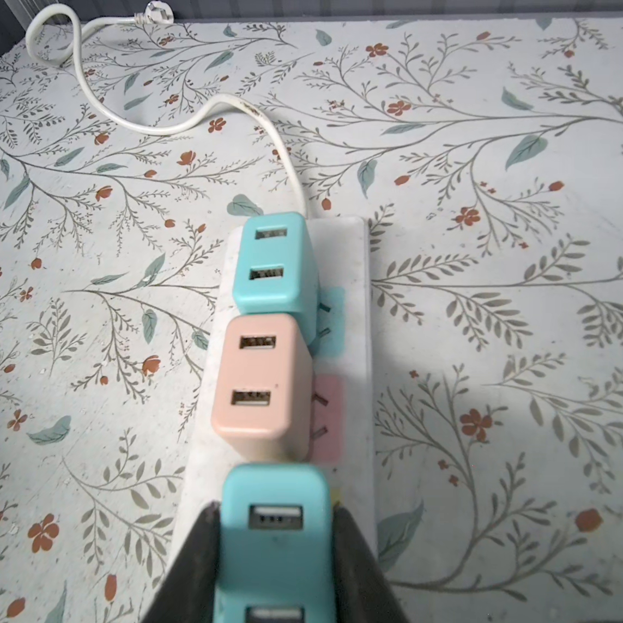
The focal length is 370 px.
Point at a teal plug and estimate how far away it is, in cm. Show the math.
Pixel: (274, 571)
Endpoints: (218, 558), (332, 558)
Size in the image = 332 - 218 = 114 px
Physical size ~ 2.5 cm
Distance from the camera = focal length * physical size / size in the image = 370 * 2.5 / 114 = 8.1 cm
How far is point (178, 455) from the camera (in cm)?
18.9
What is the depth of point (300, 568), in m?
0.079
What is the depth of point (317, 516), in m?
0.083
